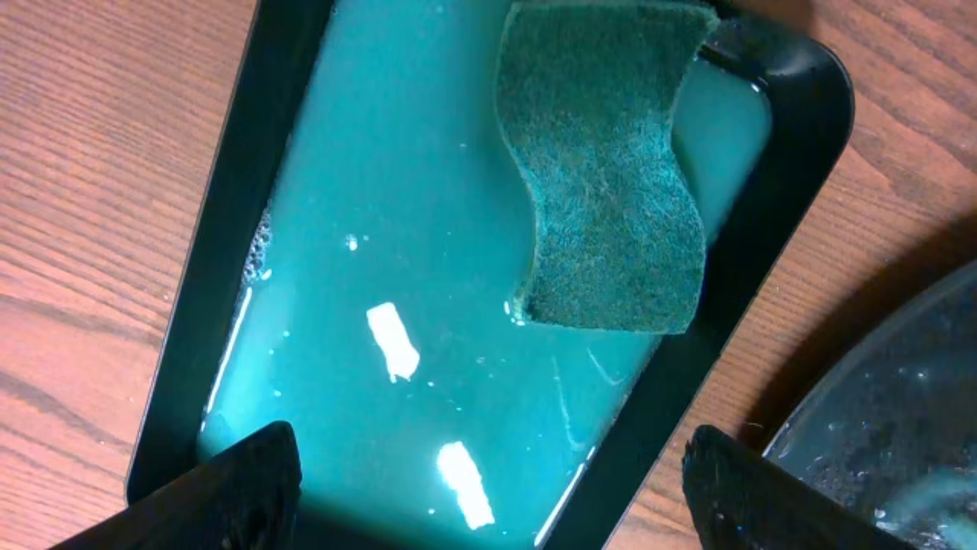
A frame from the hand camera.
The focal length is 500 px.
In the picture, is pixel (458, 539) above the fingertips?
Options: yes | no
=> no
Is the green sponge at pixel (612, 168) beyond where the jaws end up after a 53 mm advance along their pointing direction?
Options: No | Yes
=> Yes
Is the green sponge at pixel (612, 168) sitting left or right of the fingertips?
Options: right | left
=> right
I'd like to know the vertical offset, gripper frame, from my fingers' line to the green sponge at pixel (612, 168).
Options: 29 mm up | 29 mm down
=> 29 mm up
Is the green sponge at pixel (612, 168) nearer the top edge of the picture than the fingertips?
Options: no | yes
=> yes
